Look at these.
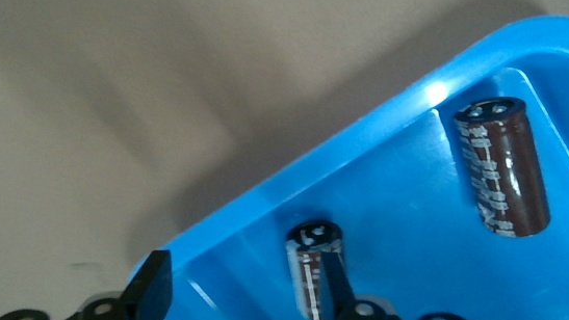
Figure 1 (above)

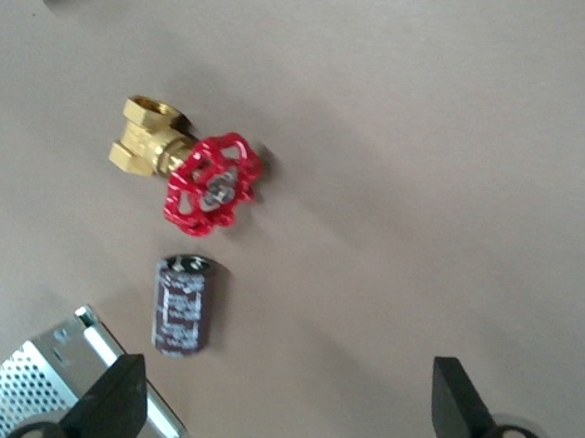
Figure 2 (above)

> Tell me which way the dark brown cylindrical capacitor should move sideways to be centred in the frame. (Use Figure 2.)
right
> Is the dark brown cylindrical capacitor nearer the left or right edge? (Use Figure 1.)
right
